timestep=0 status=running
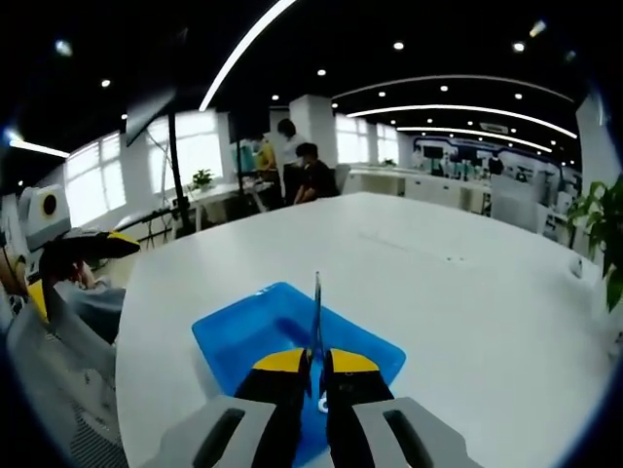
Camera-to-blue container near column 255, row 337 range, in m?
0.224 meters
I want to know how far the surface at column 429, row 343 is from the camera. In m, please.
0.197 meters
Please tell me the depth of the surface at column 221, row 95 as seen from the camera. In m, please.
2.868 meters
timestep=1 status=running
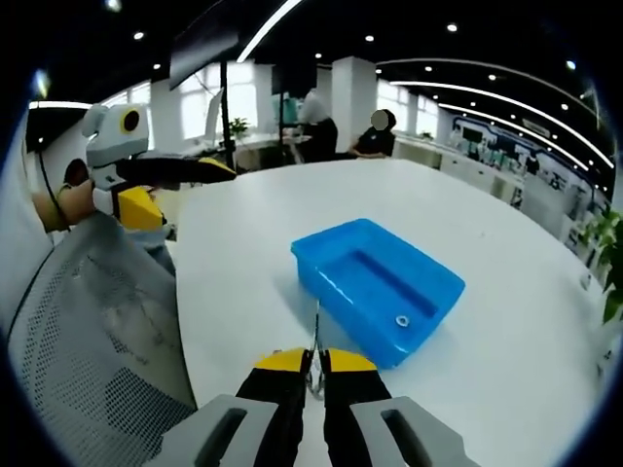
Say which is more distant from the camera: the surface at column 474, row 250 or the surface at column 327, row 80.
the surface at column 327, row 80
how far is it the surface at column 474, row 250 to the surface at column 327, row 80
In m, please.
4.947 meters
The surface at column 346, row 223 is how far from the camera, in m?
0.272 meters
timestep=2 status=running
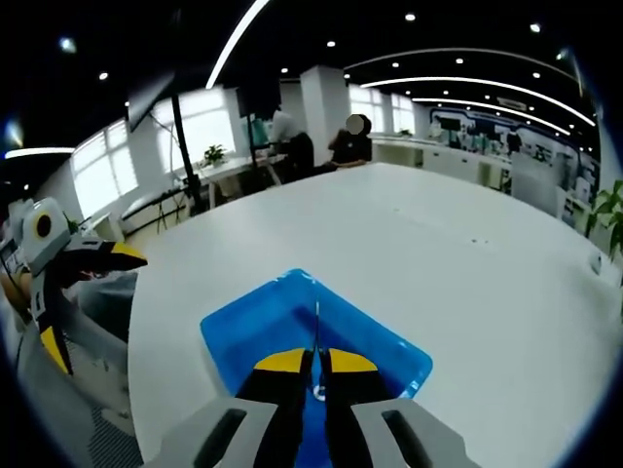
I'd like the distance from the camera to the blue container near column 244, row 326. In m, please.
0.199 meters
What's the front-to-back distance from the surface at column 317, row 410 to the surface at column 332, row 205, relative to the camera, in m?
0.387 meters
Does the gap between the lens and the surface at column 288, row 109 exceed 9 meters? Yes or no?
no
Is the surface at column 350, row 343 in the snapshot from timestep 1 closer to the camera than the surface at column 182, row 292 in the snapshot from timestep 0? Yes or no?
yes
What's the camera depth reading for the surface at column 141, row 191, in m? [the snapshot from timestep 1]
0.104 meters
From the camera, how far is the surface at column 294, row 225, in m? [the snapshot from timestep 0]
0.637 meters
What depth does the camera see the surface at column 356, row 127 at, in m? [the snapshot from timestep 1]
3.547 meters
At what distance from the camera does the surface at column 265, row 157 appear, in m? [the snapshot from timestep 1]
2.480 meters
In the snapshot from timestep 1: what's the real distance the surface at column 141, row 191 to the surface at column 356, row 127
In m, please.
4.314 meters
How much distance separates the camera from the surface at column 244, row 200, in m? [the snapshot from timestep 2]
0.676 meters
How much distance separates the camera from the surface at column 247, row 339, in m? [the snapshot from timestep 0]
0.219 meters
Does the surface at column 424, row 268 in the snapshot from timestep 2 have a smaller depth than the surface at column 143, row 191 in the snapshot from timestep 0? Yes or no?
yes
